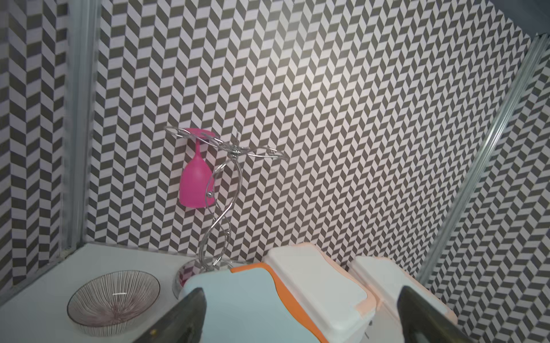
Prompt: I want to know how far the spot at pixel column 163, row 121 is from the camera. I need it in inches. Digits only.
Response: 18.8

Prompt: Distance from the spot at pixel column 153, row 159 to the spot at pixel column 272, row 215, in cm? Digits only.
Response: 35.9

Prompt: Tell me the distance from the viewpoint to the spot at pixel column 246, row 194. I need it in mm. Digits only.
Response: 584

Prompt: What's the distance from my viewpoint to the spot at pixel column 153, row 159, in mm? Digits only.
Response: 495

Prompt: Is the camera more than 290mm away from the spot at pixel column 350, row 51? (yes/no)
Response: Yes

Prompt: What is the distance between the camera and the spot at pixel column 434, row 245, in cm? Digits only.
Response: 81.3

